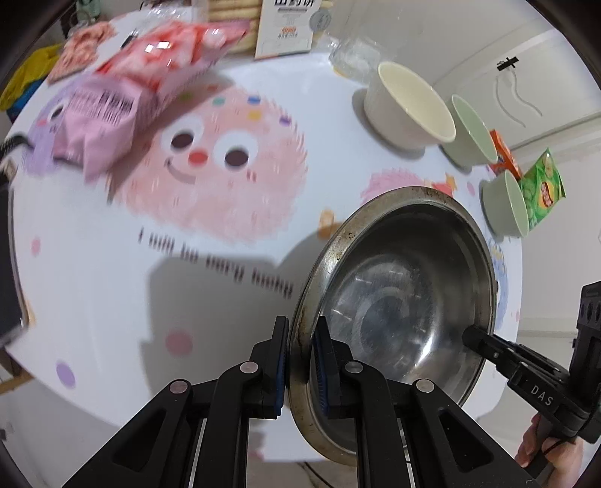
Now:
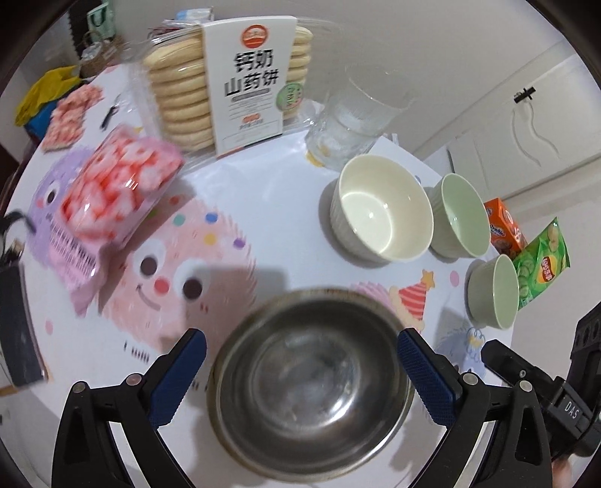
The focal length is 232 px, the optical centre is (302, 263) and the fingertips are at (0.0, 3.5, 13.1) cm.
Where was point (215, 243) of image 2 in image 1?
[260, 119]
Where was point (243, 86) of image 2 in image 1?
[289, 2]
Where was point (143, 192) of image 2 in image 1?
[204, 48]
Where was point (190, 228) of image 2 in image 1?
[231, 107]
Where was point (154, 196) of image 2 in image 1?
[211, 58]
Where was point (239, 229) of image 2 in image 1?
[284, 110]
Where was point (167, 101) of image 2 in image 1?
[219, 3]
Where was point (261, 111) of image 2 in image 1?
[297, 26]
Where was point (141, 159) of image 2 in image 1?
[203, 26]
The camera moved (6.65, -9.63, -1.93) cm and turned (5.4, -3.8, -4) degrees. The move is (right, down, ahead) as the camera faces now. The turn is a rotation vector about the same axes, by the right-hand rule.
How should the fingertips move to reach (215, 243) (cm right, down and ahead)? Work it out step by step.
Same point in image 1: (260, 119)
Lens distortion: too large to triangulate
Estimated depth ≈ 21.1 cm
Right of the camera ≈ -8.3 cm
Down from the camera ≈ -2.0 cm
From the fingertips = (right, down, depth) - fingertips = (-8.3, -2.0, 21.1) - (0.0, 3.5, 13.1) = (-8.3, -5.5, 8.0) cm
Between the fingers? no
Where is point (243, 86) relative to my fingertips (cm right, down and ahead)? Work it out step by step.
Same point in image 1: (289, 2)
Lens distortion: too large to triangulate
Estimated depth ≈ 16.0 cm
Right of the camera ≈ -5.3 cm
Down from the camera ≈ -16.1 cm
From the fingertips = (right, down, depth) - fingertips = (-5.3, -16.1, 16.0) - (0.0, 3.5, 13.1) = (-5.3, -19.6, 2.9) cm
Between the fingers? no
